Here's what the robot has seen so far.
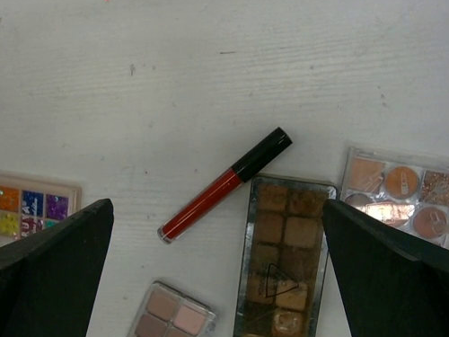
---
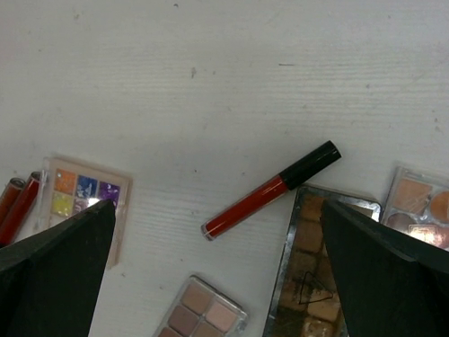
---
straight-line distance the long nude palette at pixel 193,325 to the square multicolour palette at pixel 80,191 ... 13.0 cm
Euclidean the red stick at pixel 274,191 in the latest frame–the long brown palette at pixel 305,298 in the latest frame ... 7.4 cm
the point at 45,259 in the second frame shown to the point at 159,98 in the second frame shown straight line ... 17.3 cm
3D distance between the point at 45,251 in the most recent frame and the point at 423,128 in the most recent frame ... 21.0 cm
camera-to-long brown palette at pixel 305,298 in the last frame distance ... 23.4 cm
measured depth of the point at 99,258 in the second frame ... 13.2 cm
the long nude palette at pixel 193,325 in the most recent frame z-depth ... 25.6 cm
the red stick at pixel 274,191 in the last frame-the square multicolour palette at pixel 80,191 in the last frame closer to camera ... the red stick
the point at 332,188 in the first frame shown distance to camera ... 21.1 cm
